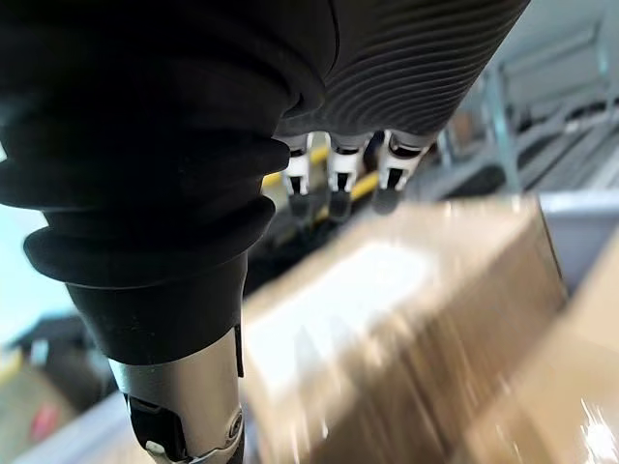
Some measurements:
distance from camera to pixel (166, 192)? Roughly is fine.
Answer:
5 centimetres
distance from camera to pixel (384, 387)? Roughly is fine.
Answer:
14 centimetres
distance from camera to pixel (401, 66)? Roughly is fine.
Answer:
6 centimetres
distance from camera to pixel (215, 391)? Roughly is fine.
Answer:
8 centimetres
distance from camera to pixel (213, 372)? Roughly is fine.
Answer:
8 centimetres
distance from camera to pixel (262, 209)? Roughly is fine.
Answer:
7 centimetres
